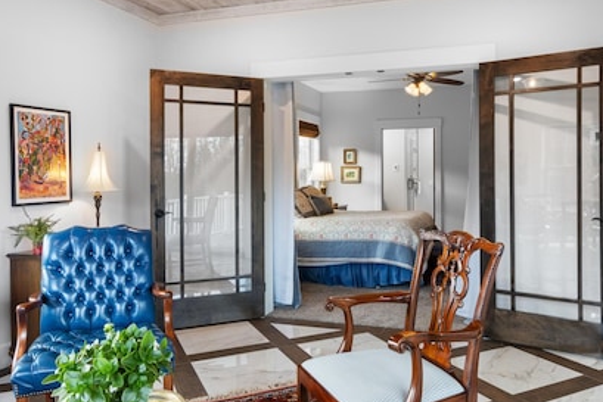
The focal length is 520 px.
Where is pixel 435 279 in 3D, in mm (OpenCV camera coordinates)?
(591, 341, 2231)

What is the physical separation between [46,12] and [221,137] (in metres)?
1.56

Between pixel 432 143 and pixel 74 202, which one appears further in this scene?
pixel 432 143

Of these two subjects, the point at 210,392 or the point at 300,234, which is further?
the point at 300,234

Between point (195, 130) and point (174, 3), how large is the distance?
3.73 ft

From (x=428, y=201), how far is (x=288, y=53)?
4.84 m

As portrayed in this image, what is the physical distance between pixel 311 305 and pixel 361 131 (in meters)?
4.65

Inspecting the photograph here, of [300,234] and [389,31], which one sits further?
[300,234]

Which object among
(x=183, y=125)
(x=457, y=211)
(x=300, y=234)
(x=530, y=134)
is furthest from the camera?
(x=457, y=211)

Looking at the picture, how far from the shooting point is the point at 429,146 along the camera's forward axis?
337 inches

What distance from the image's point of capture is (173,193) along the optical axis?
14.6 feet

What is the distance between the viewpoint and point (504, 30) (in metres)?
3.79

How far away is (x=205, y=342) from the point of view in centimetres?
404

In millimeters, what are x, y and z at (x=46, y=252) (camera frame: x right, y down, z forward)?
(-1315, 264, 2837)

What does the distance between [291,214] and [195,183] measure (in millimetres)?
1024

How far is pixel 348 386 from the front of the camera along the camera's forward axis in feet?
6.06

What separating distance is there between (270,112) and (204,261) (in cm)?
149

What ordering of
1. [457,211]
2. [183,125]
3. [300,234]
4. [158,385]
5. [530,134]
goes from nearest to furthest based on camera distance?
[158,385] < [530,134] < [183,125] < [300,234] < [457,211]

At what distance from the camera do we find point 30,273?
140 inches

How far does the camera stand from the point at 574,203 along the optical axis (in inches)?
136

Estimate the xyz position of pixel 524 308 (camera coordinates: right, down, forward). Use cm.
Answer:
(165, 80, 372)

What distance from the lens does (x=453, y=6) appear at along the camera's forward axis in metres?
3.93

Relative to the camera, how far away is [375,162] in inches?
352
